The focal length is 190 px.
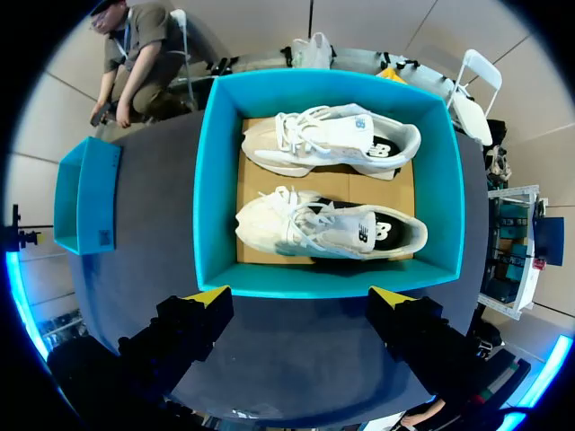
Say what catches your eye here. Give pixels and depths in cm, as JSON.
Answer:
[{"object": "box", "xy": [216, 180], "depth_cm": 24.4}]

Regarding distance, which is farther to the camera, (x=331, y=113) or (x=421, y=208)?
(x=421, y=208)

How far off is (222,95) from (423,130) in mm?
361

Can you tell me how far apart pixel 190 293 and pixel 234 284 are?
213mm

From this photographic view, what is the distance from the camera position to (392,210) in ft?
0.833

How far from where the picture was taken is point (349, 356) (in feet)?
1.133

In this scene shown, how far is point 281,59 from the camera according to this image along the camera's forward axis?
1.111 m

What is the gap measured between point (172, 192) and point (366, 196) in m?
0.399

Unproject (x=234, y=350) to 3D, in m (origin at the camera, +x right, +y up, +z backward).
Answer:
(-0.151, -0.300, -0.344)

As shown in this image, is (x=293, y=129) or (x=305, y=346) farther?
(x=305, y=346)

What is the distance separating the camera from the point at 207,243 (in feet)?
0.732

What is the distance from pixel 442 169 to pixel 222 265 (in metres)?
0.390

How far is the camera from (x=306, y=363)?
1.132 feet

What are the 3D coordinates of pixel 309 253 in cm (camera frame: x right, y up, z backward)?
(1.3, -4.6, -26.0)

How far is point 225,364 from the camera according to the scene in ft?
1.129

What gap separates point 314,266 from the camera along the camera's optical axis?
320mm

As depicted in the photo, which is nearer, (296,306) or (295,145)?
(295,145)

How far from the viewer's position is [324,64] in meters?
0.986
